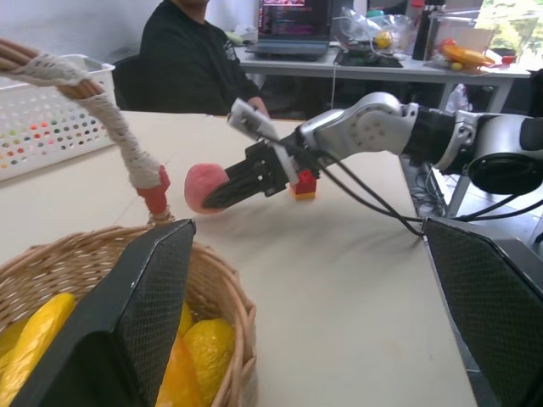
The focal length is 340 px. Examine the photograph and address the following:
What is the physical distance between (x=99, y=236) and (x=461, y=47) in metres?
1.29

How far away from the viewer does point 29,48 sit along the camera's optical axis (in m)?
0.14

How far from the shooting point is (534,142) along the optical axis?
0.31 metres

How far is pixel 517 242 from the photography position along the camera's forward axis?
0.236 feet

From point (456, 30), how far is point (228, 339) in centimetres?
128.4

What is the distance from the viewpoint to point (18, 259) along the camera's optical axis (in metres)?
0.25

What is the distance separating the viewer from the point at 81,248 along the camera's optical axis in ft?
0.88

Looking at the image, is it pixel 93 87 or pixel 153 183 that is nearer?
pixel 93 87

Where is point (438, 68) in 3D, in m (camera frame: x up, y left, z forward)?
(0.479, -0.584, 1.154)

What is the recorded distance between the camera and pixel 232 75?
112.4 cm

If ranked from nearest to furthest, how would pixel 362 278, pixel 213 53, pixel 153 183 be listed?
pixel 153 183
pixel 362 278
pixel 213 53

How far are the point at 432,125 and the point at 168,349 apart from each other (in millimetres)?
356

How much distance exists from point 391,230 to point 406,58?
1092mm

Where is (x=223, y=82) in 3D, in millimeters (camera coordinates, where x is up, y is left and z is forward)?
(392, 151, 1066)

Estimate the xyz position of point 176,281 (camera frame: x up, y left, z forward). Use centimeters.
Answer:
(-1.9, 2.4, 8.4)

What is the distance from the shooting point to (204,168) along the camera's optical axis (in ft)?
1.31

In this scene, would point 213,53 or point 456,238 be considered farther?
point 213,53

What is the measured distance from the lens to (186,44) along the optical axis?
3.139 ft

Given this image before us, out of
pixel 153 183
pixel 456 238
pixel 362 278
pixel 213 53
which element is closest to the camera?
pixel 456 238

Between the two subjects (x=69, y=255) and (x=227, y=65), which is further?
(x=227, y=65)

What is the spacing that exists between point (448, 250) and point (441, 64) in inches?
51.62

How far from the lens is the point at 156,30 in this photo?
0.93 metres

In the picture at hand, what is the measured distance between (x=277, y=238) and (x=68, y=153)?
0.42m
